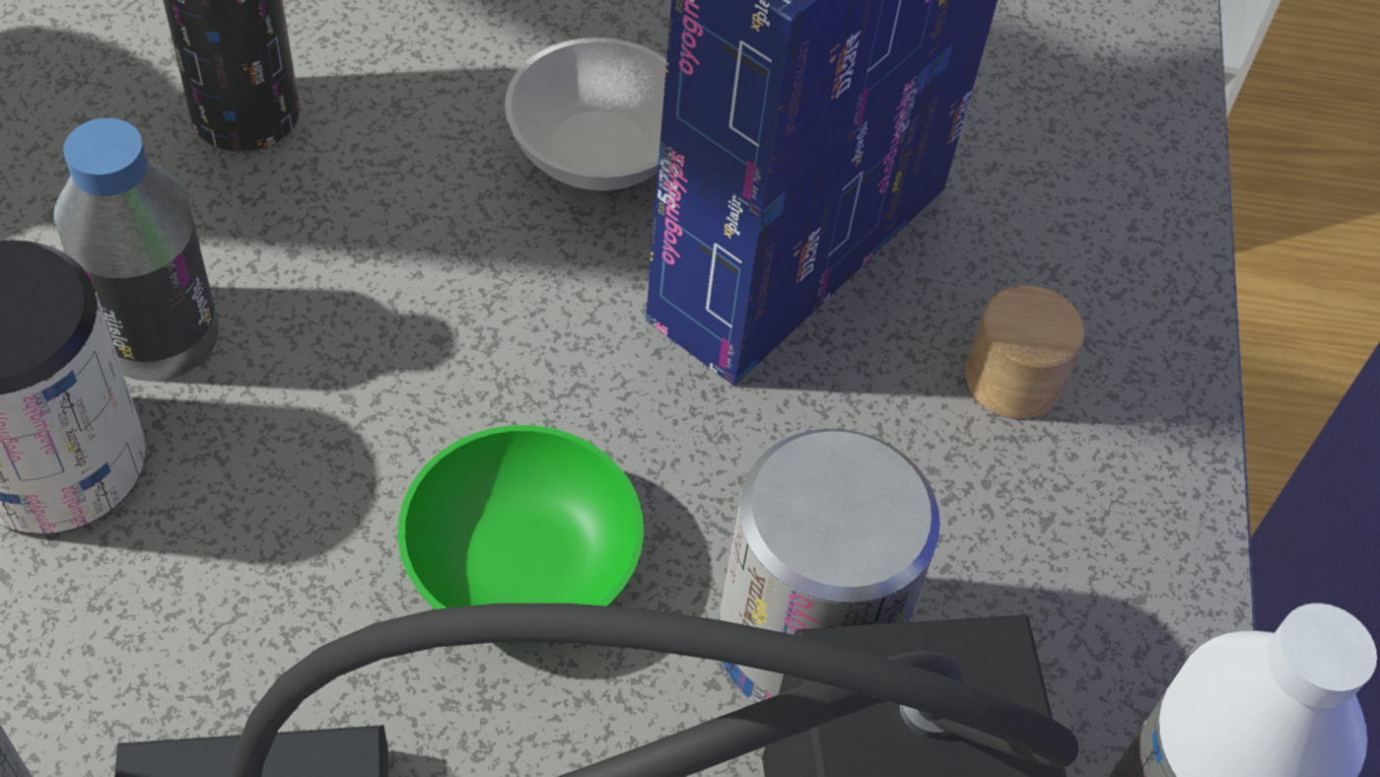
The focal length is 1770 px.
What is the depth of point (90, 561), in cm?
73.4
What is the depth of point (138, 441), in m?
0.746
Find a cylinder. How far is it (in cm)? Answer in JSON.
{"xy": [1024, 351], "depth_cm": 77.6}
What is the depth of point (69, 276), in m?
0.680
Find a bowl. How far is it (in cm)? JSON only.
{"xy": [519, 521], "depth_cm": 75.4}
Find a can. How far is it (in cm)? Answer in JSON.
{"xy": [827, 540], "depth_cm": 63.6}
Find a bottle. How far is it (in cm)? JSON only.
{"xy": [137, 250], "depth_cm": 71.7}
